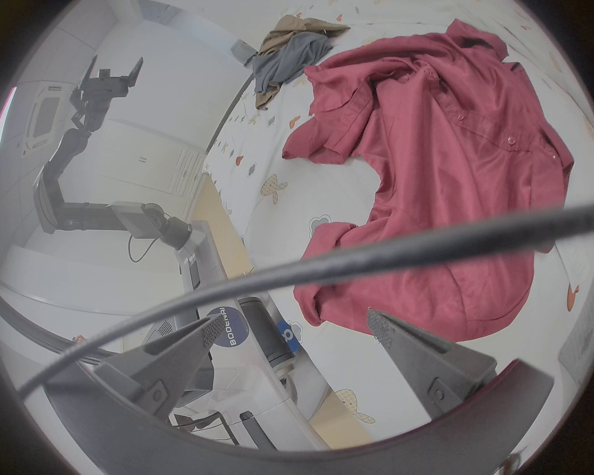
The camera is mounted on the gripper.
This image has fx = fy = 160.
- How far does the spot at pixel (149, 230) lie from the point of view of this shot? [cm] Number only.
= 33.6
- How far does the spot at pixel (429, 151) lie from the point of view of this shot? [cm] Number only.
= 11.7
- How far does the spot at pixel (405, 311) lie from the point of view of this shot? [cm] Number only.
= 14.2
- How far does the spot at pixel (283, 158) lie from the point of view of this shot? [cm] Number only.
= 36.7
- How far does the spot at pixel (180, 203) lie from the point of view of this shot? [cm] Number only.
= 234.6
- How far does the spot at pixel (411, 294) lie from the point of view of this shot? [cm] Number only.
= 14.2
